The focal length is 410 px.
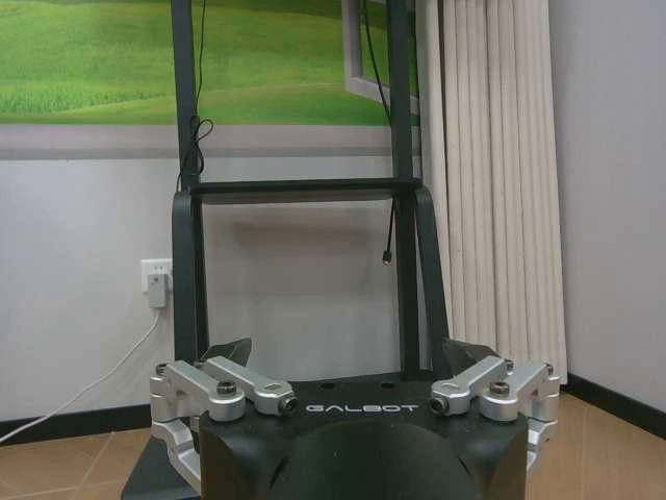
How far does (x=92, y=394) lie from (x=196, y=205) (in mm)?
573

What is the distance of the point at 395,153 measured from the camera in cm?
102.4

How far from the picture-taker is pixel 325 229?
1.128 meters

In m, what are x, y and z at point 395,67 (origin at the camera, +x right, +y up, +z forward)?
(0.169, 0.463, 1.010)

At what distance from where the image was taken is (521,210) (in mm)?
1077

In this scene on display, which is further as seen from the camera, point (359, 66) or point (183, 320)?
point (359, 66)

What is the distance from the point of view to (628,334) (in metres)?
0.961

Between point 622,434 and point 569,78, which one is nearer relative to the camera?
point 622,434

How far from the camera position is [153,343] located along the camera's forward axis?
1.047 metres

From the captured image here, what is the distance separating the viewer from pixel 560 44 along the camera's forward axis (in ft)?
3.569

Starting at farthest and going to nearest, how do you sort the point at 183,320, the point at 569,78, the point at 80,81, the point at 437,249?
the point at 569,78, the point at 80,81, the point at 437,249, the point at 183,320

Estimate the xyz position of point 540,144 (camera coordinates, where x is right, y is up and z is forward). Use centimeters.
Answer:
(56.7, 29.1, 108.0)

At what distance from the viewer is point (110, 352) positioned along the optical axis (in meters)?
1.027

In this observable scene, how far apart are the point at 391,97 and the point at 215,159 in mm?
477

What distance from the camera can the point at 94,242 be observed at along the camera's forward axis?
1.008m

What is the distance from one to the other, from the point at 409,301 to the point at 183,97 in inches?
28.55

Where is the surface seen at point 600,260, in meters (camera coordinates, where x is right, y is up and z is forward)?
(0.688, -0.019, 1.018)

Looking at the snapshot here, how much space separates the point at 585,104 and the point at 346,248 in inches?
28.16

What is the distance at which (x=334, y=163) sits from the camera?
3.684 feet

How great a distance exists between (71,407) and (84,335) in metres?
0.183

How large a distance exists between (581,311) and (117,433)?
4.091 ft

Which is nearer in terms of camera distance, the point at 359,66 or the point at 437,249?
the point at 437,249

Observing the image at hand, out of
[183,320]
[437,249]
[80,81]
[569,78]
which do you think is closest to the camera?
[183,320]
